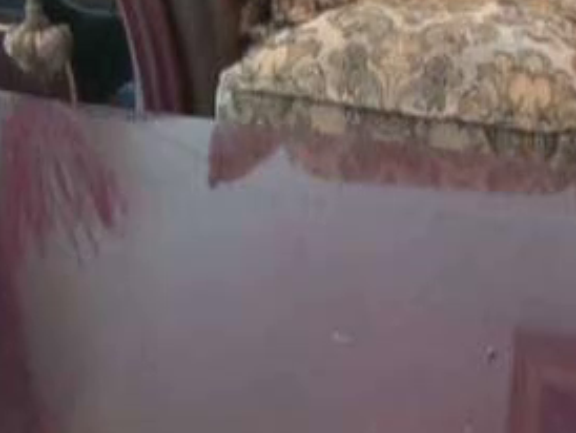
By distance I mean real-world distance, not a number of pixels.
A straight line from point <156, 7> to point <251, 289> would be 75.9 centimetres long.
Between point <156, 7> and point <74, 326>, the object deeper in the scene is point <156, 7>.
From the lens, point <74, 55> is about 123.9 centimetres away.
